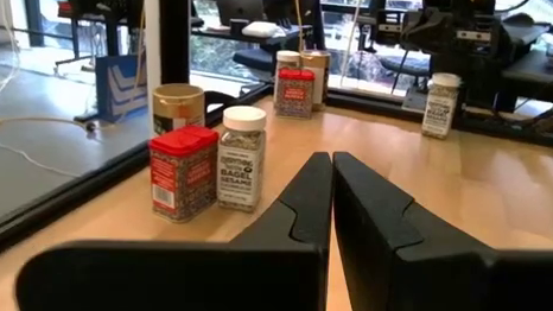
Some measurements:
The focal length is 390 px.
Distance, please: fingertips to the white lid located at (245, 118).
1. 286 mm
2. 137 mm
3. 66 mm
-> 1
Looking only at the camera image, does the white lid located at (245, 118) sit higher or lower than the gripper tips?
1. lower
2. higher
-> 2
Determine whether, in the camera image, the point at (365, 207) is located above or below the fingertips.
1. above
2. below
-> 2
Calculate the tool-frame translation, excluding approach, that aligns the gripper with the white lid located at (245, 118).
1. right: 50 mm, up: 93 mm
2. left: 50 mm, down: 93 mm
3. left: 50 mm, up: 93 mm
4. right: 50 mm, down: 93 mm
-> 2
